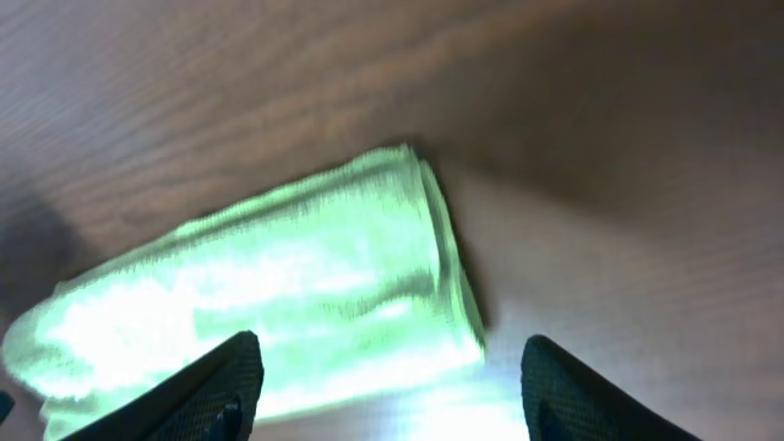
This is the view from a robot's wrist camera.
**Question:** How far forward is the cloth @ (320, 267), measured from the fingertips along where the gripper points, in inches? Answer in a sentence.
**Answer:** The forward distance from the fingertips along the gripper's pointing direction to the cloth @ (320, 267) is 3.3 inches.

**Question:** Would a move to the left bring the gripper in line with the cloth @ (320, 267)? Yes or no?
**Answer:** Yes.

